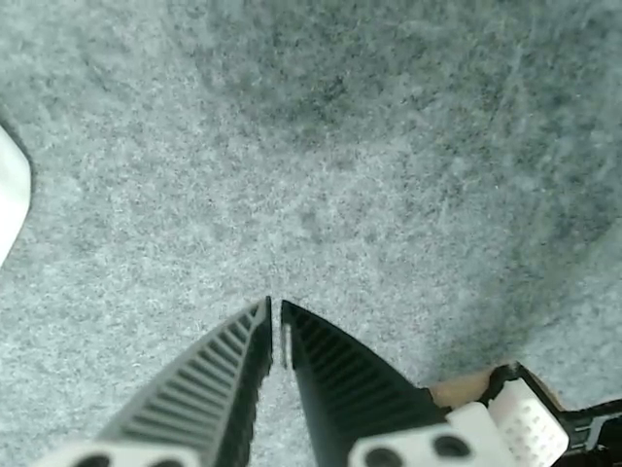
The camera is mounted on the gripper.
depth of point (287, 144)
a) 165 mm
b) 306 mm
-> a)
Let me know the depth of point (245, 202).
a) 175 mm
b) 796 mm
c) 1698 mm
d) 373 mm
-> a)
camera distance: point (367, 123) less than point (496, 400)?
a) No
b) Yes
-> b)
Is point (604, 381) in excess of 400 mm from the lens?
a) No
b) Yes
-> a)
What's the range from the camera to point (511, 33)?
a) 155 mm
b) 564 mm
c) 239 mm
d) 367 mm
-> a)
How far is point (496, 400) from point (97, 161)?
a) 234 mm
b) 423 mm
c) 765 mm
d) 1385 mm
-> a)
